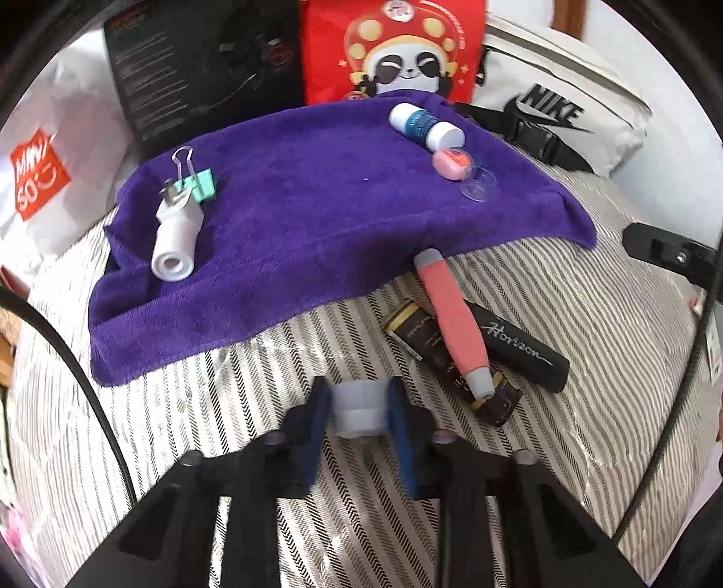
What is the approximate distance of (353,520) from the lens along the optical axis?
0.10 m

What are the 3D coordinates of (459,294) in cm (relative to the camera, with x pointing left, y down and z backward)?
(-5.0, -0.9, -12.9)

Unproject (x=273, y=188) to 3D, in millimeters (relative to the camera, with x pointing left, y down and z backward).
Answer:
(66, -99, -197)

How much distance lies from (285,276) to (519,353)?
121 mm

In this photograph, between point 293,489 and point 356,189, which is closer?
point 293,489

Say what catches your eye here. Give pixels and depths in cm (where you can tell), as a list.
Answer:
- black box [199,68]
- mint binder clip [199,183]: 18.4 cm
- white plug adapter [176,240]: 13.8 cm
- purple towel [316,226]: 17.3 cm
- dark brown tube [447,362]: 12.3 cm
- white Miniso bag [40,177]

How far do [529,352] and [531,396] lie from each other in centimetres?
2.4

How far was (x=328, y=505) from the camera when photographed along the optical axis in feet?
0.33

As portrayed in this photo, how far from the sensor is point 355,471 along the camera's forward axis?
0.353 feet

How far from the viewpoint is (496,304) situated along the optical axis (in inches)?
5.93

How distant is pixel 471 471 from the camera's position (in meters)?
0.06

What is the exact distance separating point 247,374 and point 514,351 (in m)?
0.14

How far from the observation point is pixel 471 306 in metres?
0.14

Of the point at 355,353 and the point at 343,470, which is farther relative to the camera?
the point at 355,353

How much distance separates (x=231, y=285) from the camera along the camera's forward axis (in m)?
0.11

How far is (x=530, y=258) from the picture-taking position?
169 mm

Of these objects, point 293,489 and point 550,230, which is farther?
point 550,230

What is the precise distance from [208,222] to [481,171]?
23.6cm
